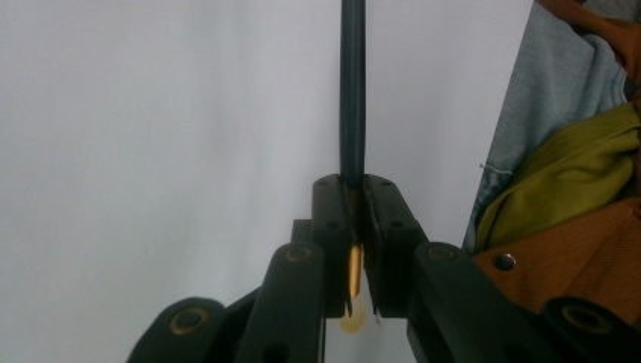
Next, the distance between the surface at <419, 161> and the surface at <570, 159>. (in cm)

12.6 cm

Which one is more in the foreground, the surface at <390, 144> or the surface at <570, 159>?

the surface at <390, 144>

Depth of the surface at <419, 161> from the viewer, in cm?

17.7 cm

